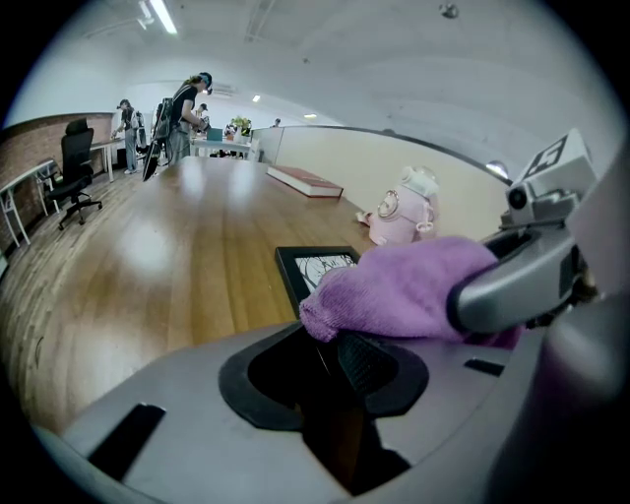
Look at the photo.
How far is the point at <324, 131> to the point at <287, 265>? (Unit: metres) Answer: 0.746 metres
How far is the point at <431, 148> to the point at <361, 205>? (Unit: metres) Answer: 0.271 metres
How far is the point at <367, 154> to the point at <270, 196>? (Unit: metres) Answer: 0.364 metres
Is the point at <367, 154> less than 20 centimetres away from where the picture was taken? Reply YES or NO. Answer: NO
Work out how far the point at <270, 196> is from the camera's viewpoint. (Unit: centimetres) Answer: 32.4 centimetres
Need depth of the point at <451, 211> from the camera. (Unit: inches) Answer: 10.5 inches
